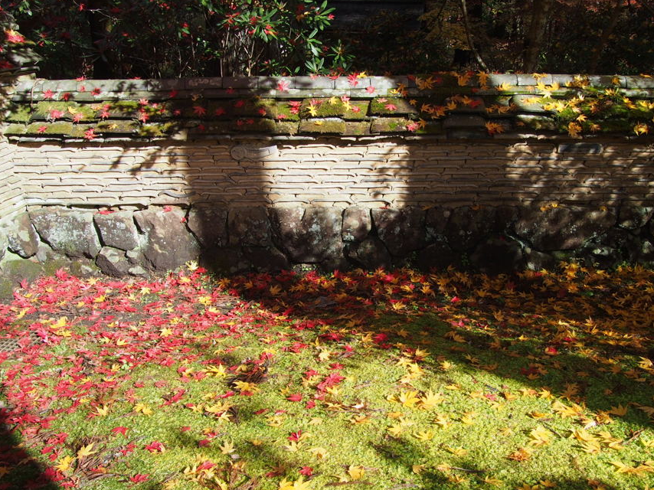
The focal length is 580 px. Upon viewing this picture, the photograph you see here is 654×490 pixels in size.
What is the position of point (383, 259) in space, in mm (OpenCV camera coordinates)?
(631, 158, 6494)

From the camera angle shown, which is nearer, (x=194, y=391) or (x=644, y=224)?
(x=194, y=391)

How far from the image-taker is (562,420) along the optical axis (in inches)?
153

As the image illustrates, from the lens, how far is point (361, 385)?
4.41m

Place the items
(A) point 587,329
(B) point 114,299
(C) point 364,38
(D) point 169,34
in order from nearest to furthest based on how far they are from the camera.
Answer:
(A) point 587,329 → (B) point 114,299 → (D) point 169,34 → (C) point 364,38

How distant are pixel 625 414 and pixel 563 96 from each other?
353 cm

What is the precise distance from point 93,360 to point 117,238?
6.22 ft

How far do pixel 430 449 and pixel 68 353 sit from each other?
3285mm

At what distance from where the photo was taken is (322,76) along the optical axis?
6335 millimetres

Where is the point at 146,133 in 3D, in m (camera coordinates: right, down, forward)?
(-1.90, -1.18, 6.25)

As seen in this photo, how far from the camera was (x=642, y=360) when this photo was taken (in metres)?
4.57

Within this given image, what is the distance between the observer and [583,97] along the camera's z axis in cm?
605

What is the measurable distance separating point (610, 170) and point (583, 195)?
38 cm

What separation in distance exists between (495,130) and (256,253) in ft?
9.52

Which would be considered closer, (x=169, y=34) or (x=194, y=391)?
(x=194, y=391)

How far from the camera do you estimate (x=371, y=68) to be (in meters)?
10.1

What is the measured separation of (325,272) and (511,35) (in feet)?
25.2

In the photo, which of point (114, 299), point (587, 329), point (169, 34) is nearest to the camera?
point (587, 329)

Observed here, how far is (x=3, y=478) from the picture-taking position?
3.66 meters

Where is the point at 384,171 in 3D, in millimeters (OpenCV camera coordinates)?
(631, -804, 6330)

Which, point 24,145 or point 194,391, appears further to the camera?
point 24,145

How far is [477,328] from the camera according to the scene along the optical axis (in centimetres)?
531

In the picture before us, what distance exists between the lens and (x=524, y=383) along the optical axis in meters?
4.37
